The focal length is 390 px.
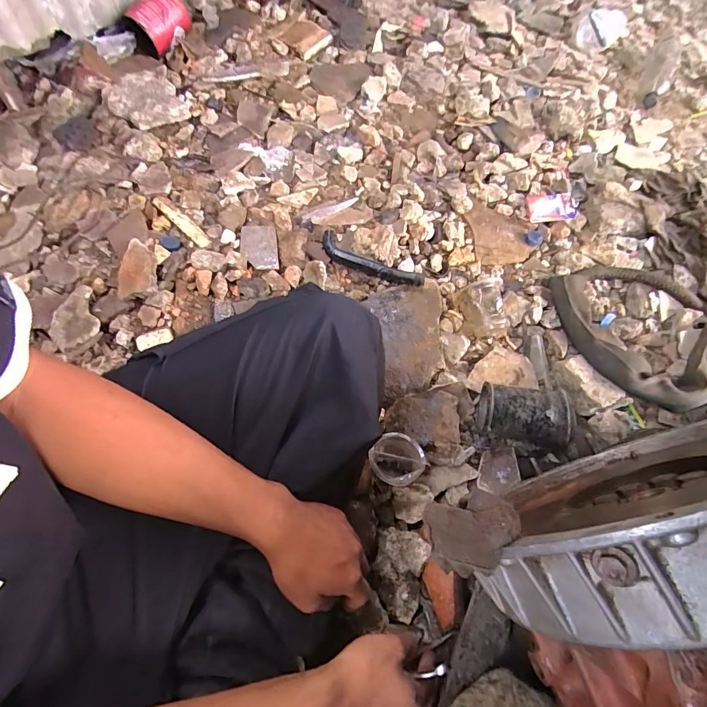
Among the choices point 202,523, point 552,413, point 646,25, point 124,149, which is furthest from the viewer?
point 646,25

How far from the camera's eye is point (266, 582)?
399mm

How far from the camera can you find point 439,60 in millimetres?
1017

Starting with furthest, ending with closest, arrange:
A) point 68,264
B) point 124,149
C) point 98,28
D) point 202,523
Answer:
1. point 98,28
2. point 124,149
3. point 68,264
4. point 202,523

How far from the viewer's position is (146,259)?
2.284ft

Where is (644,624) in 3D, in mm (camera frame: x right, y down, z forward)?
(166, 155, 224)

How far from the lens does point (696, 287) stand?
2.299 feet

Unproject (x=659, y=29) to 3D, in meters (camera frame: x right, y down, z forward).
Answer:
(0.847, -0.897, 1.085)

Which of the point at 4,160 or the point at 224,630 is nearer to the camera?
the point at 224,630

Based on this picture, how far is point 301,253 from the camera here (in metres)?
0.742

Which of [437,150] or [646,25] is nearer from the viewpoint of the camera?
[437,150]

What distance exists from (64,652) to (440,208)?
2.784 feet

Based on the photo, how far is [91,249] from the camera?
0.724 meters

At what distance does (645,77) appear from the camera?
0.993 m

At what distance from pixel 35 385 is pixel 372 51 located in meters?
1.111

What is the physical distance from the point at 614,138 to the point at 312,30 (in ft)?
2.483

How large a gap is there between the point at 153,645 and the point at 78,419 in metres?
0.203

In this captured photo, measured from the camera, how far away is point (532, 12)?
1107 mm

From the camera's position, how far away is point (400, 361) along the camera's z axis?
66.0 cm

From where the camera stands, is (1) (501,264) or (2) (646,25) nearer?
(1) (501,264)

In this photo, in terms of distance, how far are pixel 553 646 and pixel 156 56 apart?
125.4 cm

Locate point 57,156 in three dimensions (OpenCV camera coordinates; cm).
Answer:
(-59.5, -39.6, 79.0)

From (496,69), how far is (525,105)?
158 millimetres
